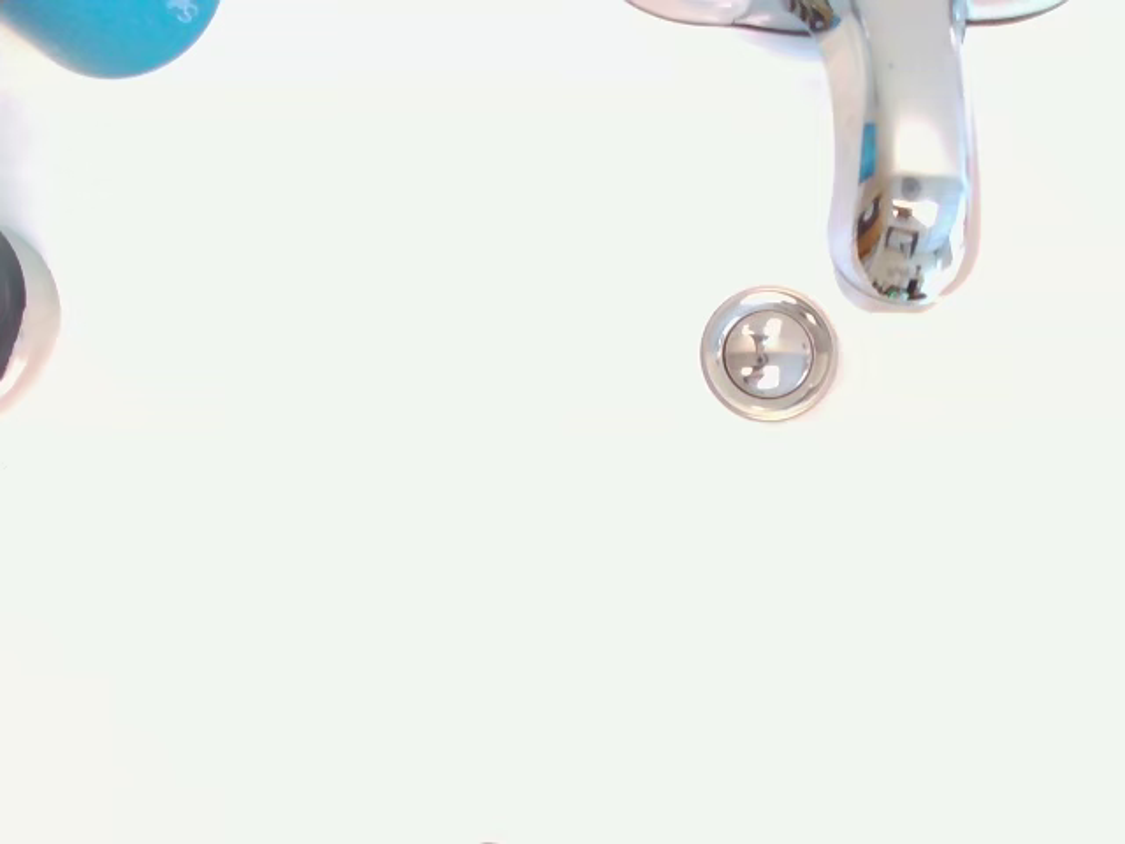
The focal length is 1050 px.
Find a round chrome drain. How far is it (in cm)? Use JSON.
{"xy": [769, 354], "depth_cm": 45.2}
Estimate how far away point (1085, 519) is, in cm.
44.5
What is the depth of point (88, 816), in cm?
45.8
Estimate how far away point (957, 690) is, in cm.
44.3
